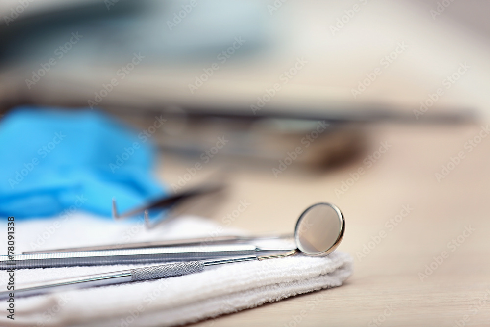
The distance from the blurred metal forceps at (166,202) to the spot at pixel (82,201) is 44 mm.
The distance from the spot at pixel (40,157) to the round mirror head at (319,229) is 168 mm.
The distance from the spot at pixel (109,265) to the spot at pixel (101,212) is 79 mm.
From the viewpoint of this photo, the blurred metal forceps at (166,202) are 290 mm away.
Given the spot at pixel (40,157) and the round mirror head at (319,229), the farther one from the lens is the spot at pixel (40,157).
Looking through the camera, the spot at pixel (109,265) is about 218 mm away.
The distance between the camera and the spot at pixel (82,201) comes out to 296 mm.
Seen from the camera, the spot at pixel (101,212) lies at a depth of 293 mm.
